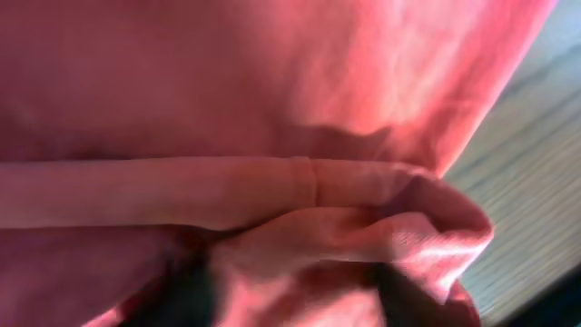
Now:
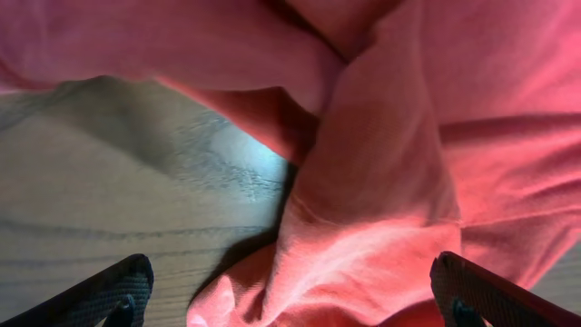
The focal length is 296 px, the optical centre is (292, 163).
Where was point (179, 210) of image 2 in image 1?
out of view
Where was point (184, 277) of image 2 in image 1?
out of view
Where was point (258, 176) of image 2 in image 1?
out of view
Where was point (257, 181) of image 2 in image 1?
out of view
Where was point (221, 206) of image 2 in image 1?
out of view
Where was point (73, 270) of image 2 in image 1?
out of view
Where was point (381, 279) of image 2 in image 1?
out of view
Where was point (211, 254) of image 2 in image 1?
out of view
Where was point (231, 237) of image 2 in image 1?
out of view
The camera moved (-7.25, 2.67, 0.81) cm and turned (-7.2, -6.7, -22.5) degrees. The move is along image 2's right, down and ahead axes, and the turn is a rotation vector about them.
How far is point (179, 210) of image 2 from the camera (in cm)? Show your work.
Same point in image 1: out of view, so can't triangulate
Depth ≈ 12.8 cm
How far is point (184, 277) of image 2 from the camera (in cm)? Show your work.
Same point in image 1: out of view, so can't triangulate
Depth ≈ 15.0 cm
